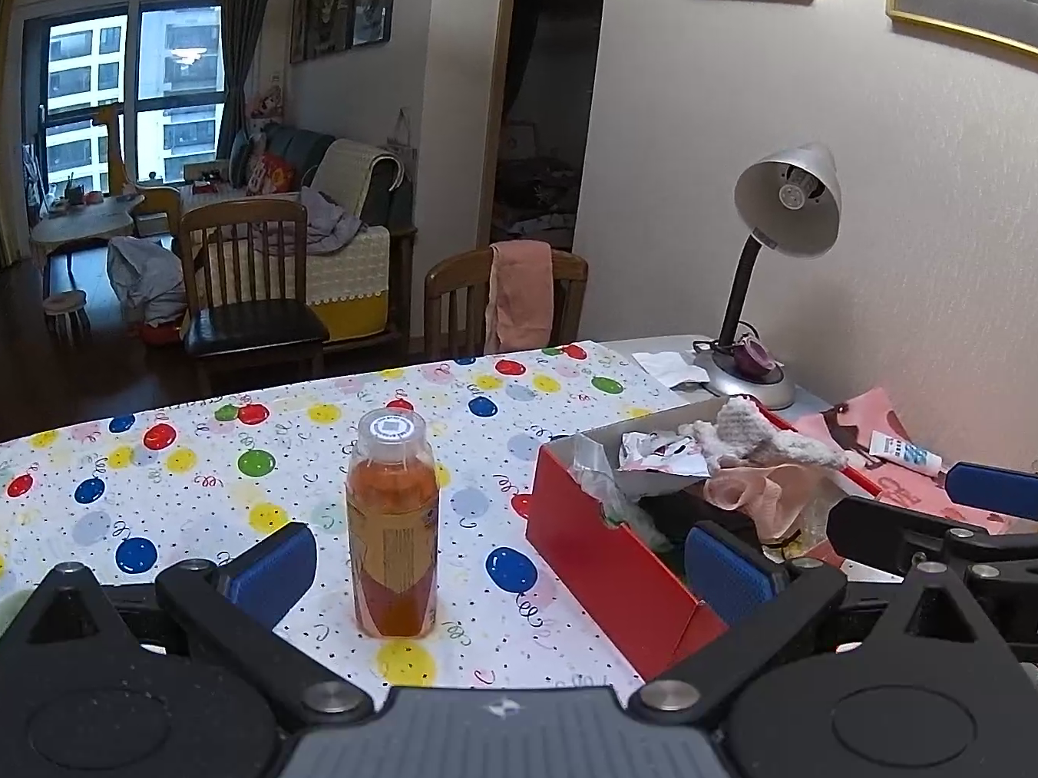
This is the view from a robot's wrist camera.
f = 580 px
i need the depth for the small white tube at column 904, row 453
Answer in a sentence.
The small white tube at column 904, row 453 appears at a camera distance of 688 millimetres.
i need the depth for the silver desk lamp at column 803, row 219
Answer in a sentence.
The silver desk lamp at column 803, row 219 appears at a camera distance of 627 millimetres.
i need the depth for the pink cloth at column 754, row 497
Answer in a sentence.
The pink cloth at column 754, row 497 appears at a camera distance of 472 millimetres.
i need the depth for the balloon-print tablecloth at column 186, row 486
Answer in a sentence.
The balloon-print tablecloth at column 186, row 486 appears at a camera distance of 541 millimetres.
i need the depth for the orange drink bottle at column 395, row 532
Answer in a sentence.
The orange drink bottle at column 395, row 532 appears at a camera distance of 366 millimetres.
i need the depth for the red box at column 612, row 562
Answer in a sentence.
The red box at column 612, row 562 appears at a camera distance of 425 millimetres.
